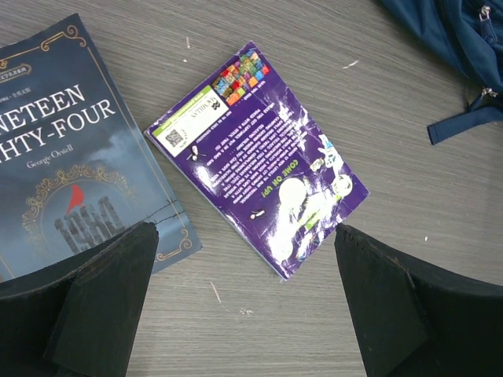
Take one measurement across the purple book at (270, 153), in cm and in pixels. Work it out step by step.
Real size ≈ 12.9 cm
Endpoints: (214, 207), (310, 116)
Size in pixels = √((310 − 214)² + (207 − 116)²) = 132 px
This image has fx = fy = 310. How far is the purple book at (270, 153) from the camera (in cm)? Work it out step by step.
Distance from the camera = focal length × real size / size in pixels = 310 × 12.9 / 132 = 30.3 cm
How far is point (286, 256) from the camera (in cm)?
30.7
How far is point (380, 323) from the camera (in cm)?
9.7
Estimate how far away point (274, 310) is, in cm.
32.6
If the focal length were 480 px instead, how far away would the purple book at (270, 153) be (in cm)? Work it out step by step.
Distance from the camera = focal length × real size / size in pixels = 480 × 12.9 / 132 = 46.9 cm
